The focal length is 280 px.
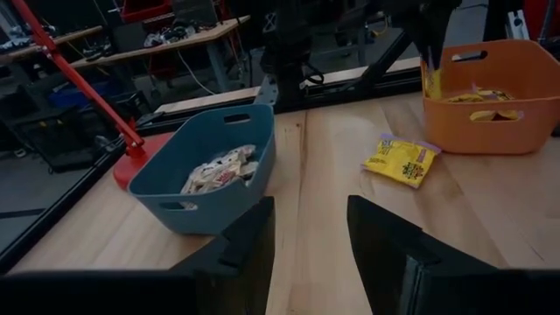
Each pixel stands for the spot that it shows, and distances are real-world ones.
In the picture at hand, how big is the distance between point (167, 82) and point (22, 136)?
1.600 m

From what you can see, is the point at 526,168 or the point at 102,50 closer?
the point at 526,168

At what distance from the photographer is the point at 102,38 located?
116.77 inches

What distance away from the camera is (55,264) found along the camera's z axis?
363 mm

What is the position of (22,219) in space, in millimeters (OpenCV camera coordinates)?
(-1898, 434, 2051)

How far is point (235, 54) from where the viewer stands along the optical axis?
125.60 inches

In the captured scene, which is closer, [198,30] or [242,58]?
[198,30]

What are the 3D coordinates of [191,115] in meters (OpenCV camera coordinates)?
(-0.206, -0.100, 0.642)

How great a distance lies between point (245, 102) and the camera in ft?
2.051

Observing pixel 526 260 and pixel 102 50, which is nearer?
pixel 526 260

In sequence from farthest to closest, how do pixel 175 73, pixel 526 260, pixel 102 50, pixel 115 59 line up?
pixel 175 73, pixel 102 50, pixel 115 59, pixel 526 260

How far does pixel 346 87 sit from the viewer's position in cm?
54.2

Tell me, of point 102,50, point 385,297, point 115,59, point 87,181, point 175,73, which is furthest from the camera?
point 175,73

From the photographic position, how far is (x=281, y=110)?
22.72 inches

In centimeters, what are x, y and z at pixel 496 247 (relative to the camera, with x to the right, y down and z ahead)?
(19.1, 7.8, 25.0)

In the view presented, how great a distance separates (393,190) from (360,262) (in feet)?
0.869

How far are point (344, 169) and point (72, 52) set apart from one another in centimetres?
388.6

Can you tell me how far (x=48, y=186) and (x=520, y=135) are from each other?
307.6cm

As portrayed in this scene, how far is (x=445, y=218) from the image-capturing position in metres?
0.287

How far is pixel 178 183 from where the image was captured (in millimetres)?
401

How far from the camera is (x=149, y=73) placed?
11.173 feet

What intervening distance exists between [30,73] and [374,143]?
362.2 cm

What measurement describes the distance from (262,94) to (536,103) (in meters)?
0.452
